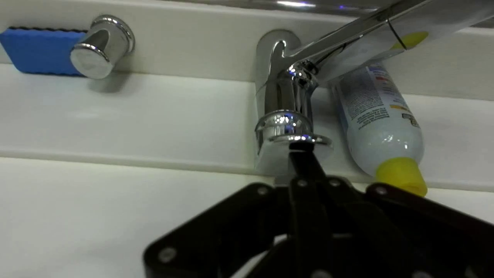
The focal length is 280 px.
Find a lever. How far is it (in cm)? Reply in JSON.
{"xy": [298, 138], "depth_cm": 22.1}
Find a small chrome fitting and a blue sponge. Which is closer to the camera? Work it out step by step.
Small chrome fitting: at (102, 48), depth ≈ 31.0 cm
Blue sponge: at (42, 51), depth ≈ 35.3 cm
Comparison: 31.0 < 35.3
Closer: small chrome fitting
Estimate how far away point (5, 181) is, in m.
0.265
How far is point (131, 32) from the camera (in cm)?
35.3
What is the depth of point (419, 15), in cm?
20.0
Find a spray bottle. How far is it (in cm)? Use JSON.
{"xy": [379, 116], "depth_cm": 25.9}
